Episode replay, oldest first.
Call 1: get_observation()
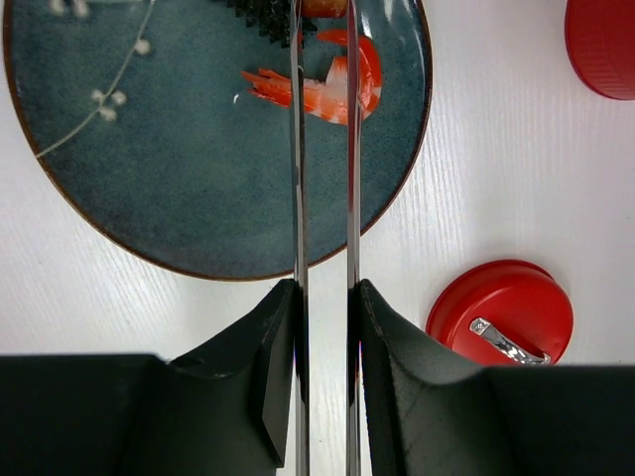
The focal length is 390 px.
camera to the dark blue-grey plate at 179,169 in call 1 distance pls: About 22.5 centimeters from the camera.
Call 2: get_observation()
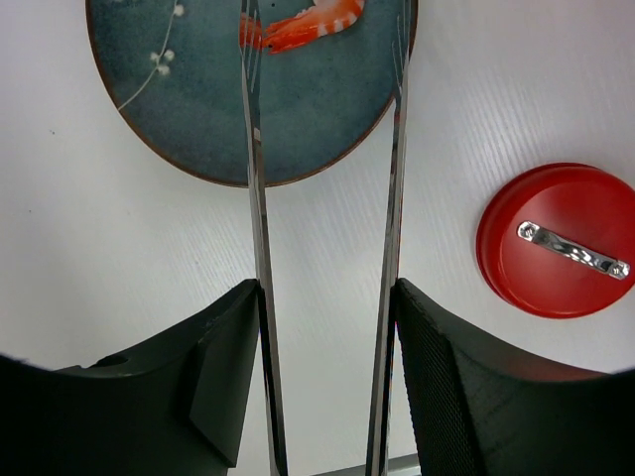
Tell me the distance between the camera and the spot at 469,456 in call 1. That's 3.9 centimeters.
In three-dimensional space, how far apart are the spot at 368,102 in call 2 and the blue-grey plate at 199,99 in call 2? Estimated: 11.7 centimeters.
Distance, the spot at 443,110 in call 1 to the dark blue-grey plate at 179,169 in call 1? ~16.3 centimeters
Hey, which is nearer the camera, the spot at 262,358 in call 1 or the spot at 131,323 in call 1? Pretty sure it's the spot at 262,358 in call 1.
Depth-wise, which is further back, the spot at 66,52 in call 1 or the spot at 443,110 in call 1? Probably the spot at 443,110 in call 1.
